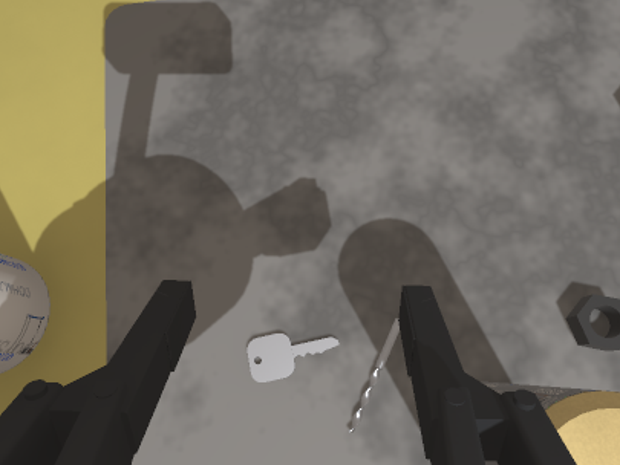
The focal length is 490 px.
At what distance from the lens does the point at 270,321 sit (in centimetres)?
26.6

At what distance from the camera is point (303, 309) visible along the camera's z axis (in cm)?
26.6

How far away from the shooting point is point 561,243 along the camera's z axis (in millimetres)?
264

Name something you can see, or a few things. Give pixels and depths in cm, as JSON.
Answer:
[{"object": "key", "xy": [280, 355], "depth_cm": 25.7}, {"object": "nut", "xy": [614, 317], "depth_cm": 24.4}]

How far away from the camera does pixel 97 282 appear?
0.281 m

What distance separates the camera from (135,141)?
0.996ft

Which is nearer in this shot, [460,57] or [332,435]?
[332,435]

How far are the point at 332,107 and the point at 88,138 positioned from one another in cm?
15.2

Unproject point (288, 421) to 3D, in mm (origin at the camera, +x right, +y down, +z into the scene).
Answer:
(-11, 98, 251)

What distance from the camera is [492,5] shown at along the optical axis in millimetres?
310

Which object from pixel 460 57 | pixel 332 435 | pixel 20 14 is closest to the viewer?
pixel 332 435

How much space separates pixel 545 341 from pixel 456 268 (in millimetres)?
59

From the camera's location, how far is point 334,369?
0.839 ft

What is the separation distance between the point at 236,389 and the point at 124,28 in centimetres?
24.2

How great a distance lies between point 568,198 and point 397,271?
10.7 cm

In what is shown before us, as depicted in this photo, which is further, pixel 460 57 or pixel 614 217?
pixel 460 57

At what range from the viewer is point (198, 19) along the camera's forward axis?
1.067 ft

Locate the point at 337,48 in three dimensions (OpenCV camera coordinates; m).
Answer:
(0.018, -0.117, 0.310)
